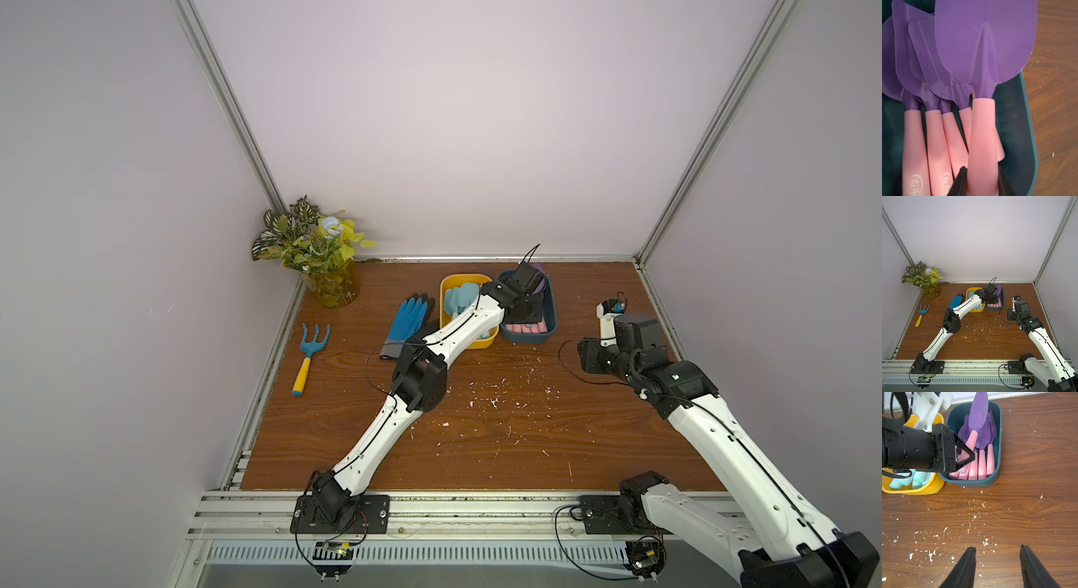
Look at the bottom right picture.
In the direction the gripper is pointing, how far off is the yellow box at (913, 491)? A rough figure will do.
18 cm
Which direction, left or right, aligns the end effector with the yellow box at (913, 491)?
Left
